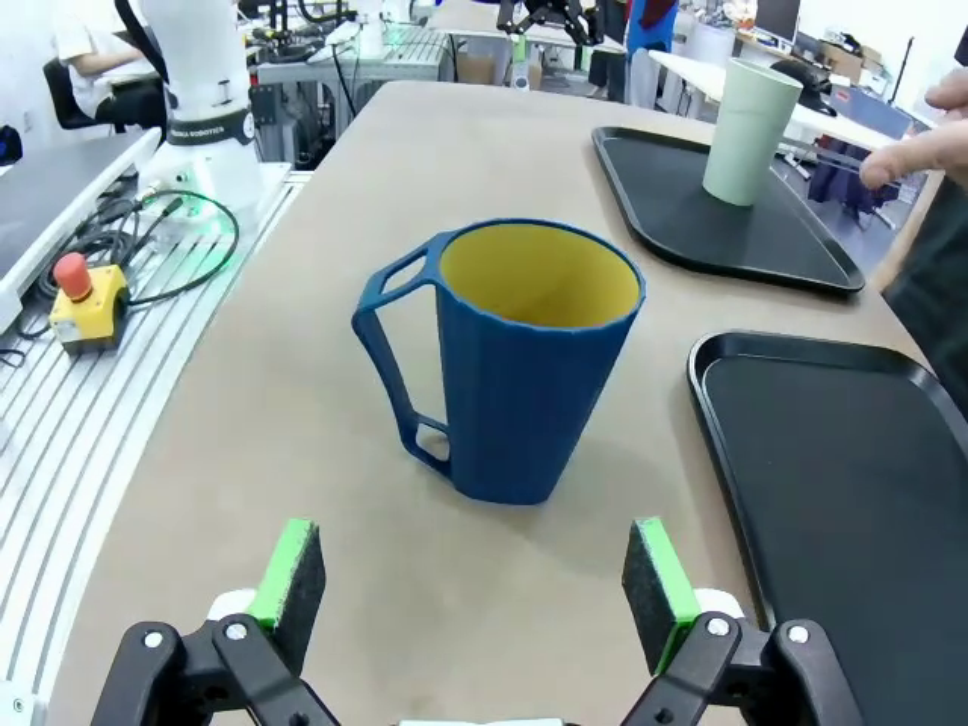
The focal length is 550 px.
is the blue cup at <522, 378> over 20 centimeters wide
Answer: No.
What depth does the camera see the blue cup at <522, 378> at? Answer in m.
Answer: About 0.187 meters.
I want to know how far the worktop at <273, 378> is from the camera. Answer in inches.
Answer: The worktop at <273, 378> sits about 12.0 inches away.
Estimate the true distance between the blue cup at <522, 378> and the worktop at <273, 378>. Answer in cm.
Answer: approx 18.1 centimeters
